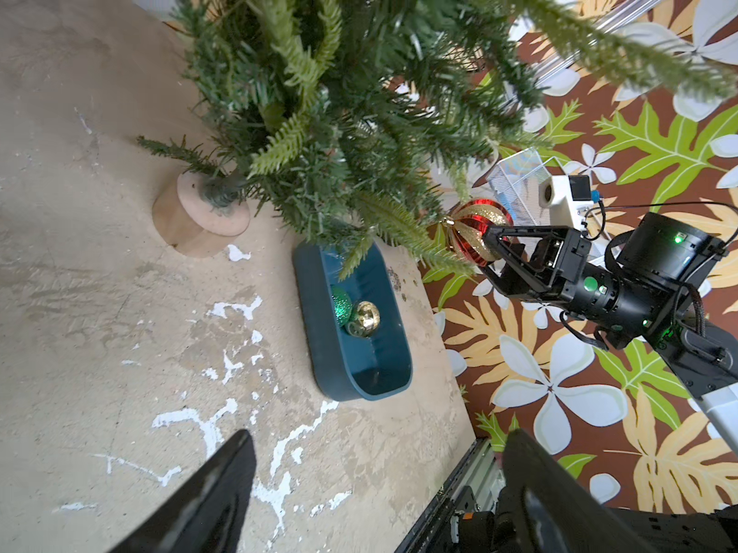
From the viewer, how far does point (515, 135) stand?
0.187 meters

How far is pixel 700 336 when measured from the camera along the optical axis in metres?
0.285

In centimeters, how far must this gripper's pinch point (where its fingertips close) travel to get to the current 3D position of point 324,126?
15.5

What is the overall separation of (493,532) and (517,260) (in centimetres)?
39.0

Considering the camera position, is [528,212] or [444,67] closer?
[444,67]

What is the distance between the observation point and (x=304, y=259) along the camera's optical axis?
16.69 inches

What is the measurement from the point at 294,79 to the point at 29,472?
10.52 inches

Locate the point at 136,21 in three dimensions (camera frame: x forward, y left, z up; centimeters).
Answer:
(39.4, 28.9, 29.8)

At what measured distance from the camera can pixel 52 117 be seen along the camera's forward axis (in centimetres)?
27.9

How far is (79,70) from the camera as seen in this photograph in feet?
1.029

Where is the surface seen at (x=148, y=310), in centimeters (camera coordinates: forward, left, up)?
(28.1, 19.4, -2.8)

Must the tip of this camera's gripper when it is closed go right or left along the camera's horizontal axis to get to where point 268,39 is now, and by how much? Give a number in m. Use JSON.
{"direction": "left", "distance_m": 0.048}

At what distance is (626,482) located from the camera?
0.612 meters

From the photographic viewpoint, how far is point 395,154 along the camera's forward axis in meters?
0.187

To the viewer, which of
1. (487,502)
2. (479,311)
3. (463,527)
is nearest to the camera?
(463,527)

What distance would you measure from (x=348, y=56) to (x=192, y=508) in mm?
207

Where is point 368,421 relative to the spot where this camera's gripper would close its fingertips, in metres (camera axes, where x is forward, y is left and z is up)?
(0.357, 0.003, -0.148)

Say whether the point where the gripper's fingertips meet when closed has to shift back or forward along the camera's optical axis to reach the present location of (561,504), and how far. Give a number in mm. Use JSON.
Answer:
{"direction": "back", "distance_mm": 29}

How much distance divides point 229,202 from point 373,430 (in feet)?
1.135

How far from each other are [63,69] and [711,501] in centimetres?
110.2

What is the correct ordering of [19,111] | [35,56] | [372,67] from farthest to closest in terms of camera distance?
[35,56]
[19,111]
[372,67]

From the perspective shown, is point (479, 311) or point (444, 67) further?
point (479, 311)

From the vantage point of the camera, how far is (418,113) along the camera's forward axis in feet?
0.696

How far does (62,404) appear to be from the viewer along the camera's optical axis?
0.218 metres

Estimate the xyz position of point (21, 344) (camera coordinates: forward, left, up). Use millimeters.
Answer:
(214, 230, -42)

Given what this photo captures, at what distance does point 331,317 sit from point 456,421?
1.502 ft

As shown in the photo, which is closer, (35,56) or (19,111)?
(19,111)
